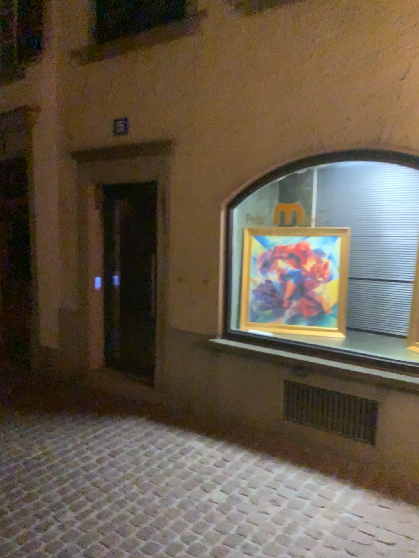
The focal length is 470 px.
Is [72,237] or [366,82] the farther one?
[72,237]

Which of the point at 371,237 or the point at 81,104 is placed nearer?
the point at 371,237

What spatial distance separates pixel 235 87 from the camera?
3.63 m

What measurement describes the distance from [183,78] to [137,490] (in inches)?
124

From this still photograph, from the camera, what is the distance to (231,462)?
322 centimetres

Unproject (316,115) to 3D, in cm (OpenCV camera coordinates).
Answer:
(75, -109, 325)

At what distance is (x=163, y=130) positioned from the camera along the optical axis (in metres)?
4.08

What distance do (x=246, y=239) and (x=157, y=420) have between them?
1730 millimetres

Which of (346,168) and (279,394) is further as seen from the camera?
(346,168)

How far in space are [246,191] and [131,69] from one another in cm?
168

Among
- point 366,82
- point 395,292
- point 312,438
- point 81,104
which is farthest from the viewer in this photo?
point 81,104

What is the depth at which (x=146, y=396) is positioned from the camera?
14.4ft

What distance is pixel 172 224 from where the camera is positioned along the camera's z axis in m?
4.09

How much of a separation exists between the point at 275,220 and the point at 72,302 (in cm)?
246

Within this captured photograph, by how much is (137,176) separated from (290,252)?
156 centimetres

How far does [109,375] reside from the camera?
489 cm

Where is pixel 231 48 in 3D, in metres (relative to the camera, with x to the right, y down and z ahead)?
(0.18, -1.75, 3.64)

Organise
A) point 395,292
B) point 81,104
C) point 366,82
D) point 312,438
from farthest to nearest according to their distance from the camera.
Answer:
point 81,104 → point 395,292 → point 312,438 → point 366,82

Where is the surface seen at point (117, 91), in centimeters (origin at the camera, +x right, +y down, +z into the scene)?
(-85, -169, 437)

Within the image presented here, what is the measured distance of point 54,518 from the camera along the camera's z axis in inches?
105

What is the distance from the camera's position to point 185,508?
273 centimetres

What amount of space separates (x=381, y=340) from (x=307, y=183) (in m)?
1.48

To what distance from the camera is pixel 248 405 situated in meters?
3.76
